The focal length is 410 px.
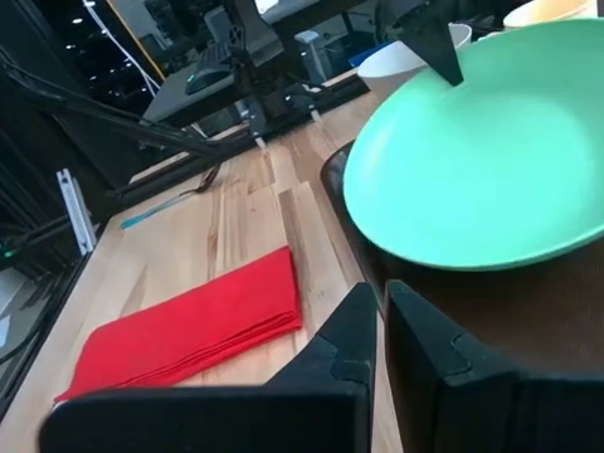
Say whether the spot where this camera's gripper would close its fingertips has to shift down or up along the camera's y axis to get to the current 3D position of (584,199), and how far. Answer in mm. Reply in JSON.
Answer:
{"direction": "up", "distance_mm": 37}

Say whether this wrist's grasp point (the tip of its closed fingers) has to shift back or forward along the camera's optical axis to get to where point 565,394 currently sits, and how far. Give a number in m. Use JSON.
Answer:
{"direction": "back", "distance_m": 0.075}

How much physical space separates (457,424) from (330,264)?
1.087ft

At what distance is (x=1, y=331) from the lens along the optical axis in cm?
278.9

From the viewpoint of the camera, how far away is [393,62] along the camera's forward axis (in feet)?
2.145

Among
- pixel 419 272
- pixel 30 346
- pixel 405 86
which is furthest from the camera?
pixel 30 346

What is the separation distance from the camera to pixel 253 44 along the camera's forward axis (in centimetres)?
63.7

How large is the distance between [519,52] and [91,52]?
3608 millimetres

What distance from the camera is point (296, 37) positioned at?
1010mm

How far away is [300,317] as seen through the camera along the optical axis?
0.342m

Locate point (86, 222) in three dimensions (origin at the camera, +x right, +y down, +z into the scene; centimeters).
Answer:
(-36.1, -0.7, 71.8)

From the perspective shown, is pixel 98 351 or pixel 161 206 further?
pixel 161 206

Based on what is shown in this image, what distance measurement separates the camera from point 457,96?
388 millimetres

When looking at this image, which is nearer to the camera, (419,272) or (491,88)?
(419,272)

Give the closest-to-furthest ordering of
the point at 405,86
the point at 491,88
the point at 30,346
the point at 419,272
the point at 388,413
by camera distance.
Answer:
the point at 388,413 → the point at 419,272 → the point at 491,88 → the point at 405,86 → the point at 30,346

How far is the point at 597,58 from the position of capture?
0.297 m

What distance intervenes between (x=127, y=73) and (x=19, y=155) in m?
2.991

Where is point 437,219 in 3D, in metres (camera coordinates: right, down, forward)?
(0.110, -0.006, 0.322)

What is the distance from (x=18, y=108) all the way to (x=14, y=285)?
3113 millimetres

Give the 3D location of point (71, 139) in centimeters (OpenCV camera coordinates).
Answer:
(-39.2, -14.9, 73.1)

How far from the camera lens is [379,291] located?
0.095 m

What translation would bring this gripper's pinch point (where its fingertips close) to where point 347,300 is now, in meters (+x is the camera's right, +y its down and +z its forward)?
(-0.010, -0.002, -0.018)

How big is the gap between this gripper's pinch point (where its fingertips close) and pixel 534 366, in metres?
0.172

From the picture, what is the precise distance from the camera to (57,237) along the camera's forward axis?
0.786 meters

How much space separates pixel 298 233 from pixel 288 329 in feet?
0.452

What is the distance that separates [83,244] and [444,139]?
1.952ft
